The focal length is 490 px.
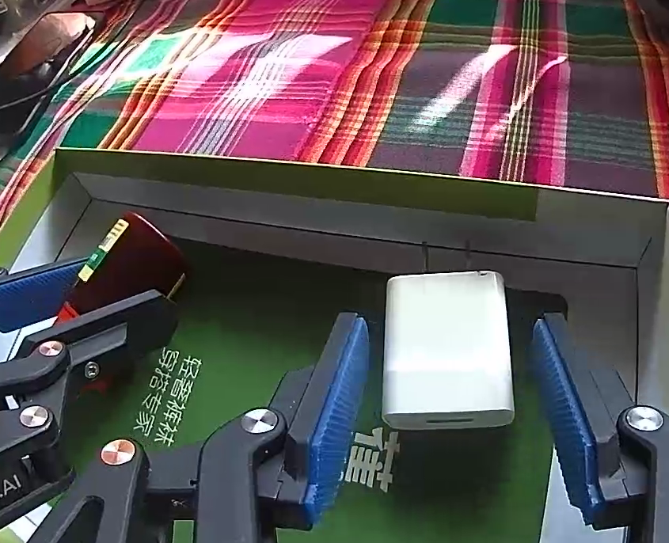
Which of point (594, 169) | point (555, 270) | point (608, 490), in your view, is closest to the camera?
point (608, 490)

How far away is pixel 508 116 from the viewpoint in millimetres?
182

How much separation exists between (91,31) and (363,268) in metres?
0.336

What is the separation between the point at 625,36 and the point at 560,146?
9.5cm

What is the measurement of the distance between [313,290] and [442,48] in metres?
0.139

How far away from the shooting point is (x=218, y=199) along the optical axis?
0.172 m

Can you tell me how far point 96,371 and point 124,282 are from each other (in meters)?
0.040

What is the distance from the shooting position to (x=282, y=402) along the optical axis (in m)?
0.094

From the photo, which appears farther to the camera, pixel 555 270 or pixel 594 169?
pixel 594 169

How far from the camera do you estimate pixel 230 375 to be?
0.501 feet

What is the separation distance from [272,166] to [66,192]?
0.398ft

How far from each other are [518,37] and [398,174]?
0.137 meters

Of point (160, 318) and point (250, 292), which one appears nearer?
point (160, 318)

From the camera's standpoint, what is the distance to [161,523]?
3.03 inches

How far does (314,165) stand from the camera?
5.59 inches

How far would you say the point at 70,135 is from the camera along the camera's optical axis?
25.6 centimetres

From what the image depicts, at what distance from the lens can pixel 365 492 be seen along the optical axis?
0.125 meters

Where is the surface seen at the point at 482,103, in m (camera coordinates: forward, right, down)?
(0.189, 0.061, -0.070)

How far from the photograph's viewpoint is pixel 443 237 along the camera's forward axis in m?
0.144

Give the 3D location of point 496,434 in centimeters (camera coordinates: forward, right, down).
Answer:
(12.2, 4.2, 4.5)

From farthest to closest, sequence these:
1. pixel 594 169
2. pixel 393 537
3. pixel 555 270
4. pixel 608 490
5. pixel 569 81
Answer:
pixel 569 81 > pixel 594 169 > pixel 555 270 > pixel 393 537 > pixel 608 490

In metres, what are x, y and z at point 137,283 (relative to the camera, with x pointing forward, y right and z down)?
(0.158, -0.068, 0.006)

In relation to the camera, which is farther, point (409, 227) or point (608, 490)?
point (409, 227)
